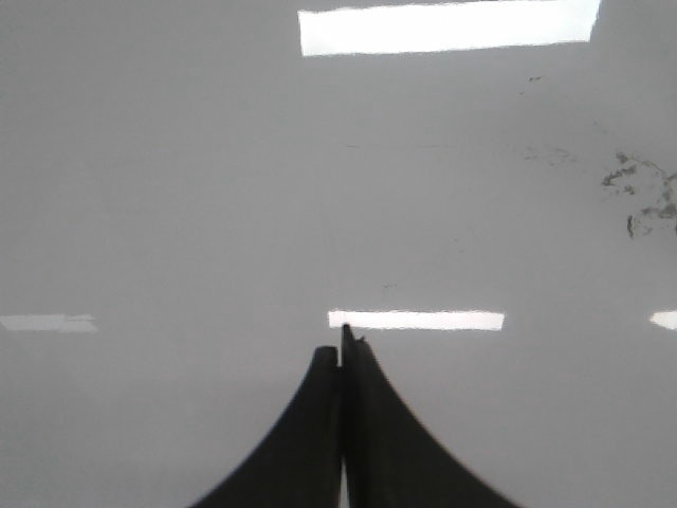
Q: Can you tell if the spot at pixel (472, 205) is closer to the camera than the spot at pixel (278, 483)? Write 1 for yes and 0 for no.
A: 0
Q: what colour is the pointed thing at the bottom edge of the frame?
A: It's black or very dark grey.
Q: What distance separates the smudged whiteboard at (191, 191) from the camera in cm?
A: 35.4 cm.
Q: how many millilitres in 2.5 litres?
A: 2500 millilitres
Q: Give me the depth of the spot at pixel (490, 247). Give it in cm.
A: 33.2 cm.
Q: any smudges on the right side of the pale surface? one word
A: Yes
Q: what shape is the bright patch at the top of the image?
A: It's a long, roughly rectangular strip.
